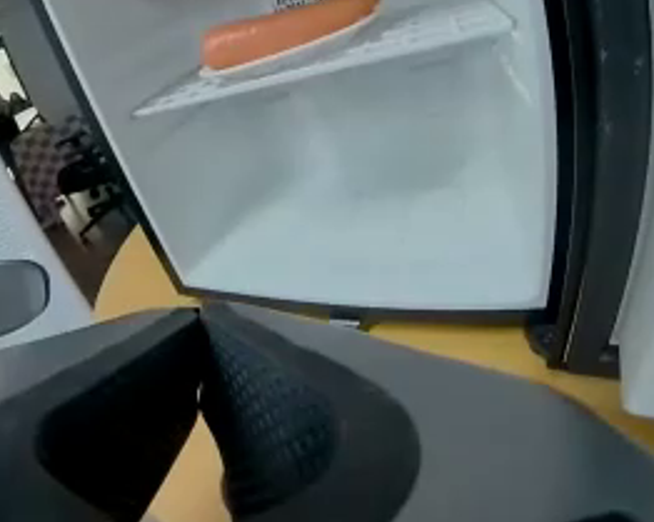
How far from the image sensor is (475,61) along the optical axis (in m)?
0.380

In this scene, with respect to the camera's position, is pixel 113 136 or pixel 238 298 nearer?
pixel 113 136

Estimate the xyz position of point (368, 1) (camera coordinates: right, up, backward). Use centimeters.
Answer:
(4.7, 20.7, -26.9)

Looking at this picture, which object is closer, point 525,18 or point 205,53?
point 525,18

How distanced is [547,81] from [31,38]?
392.7 centimetres

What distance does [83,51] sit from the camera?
268 millimetres

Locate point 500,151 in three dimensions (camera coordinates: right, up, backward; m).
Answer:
(0.204, 0.113, -0.431)

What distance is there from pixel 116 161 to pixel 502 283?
38.3 centimetres

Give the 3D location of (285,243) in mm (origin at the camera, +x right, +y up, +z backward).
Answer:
(-48, 20, -459)

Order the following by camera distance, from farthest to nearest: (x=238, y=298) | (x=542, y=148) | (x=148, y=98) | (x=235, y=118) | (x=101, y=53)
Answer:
(x=235, y=118)
(x=238, y=298)
(x=148, y=98)
(x=101, y=53)
(x=542, y=148)

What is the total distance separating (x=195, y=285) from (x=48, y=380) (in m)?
0.396

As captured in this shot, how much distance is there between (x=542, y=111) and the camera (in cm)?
21.7

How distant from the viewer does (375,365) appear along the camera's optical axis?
0.088 metres

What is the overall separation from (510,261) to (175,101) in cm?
33.8

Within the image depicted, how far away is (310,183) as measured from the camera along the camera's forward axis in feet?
1.730

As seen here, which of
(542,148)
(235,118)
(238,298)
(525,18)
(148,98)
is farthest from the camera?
(235,118)

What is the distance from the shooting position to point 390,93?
0.429 meters

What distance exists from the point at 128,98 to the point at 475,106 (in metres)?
0.391

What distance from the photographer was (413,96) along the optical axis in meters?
0.425

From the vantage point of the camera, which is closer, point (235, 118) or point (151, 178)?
point (151, 178)

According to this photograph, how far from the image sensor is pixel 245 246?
472 mm

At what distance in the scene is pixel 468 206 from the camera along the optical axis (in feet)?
1.368

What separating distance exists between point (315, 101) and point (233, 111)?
4.79 inches
